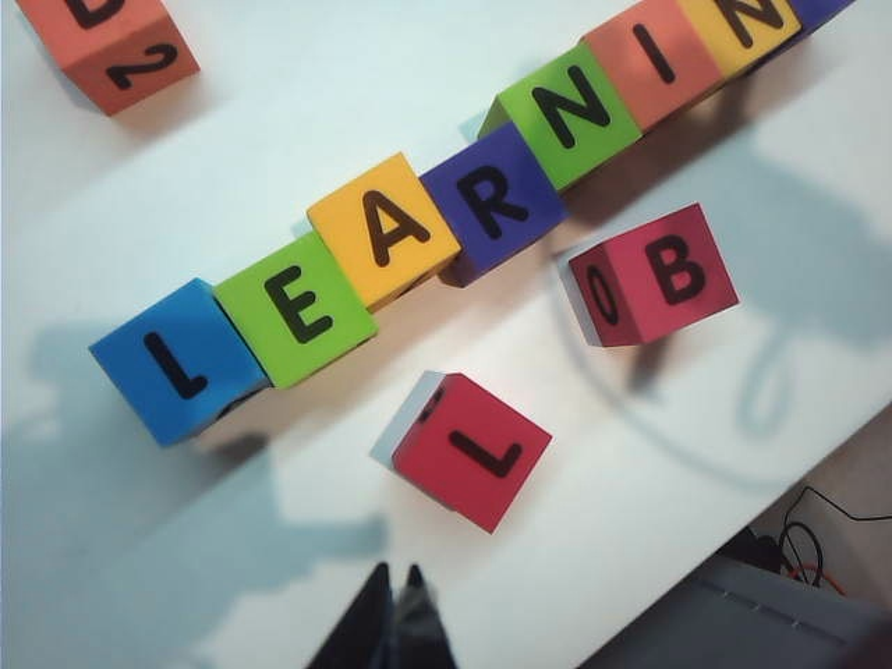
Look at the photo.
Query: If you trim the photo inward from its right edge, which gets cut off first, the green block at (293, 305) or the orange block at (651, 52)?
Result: The orange block.
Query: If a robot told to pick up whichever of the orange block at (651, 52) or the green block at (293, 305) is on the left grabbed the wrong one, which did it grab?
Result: The orange block.
